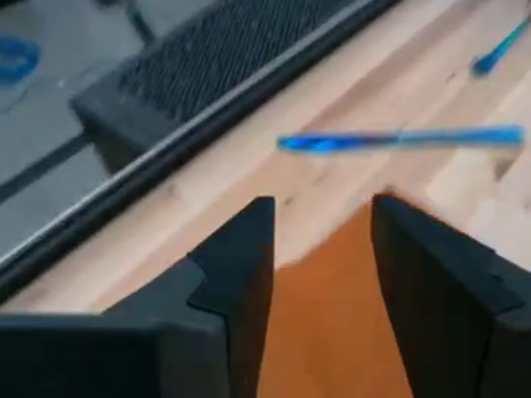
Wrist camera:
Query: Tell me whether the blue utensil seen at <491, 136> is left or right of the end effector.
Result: That's right.
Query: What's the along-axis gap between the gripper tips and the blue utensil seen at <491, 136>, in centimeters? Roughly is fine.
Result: 32 centimeters forward.
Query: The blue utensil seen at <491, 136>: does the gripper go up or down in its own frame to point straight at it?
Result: You'd move down.
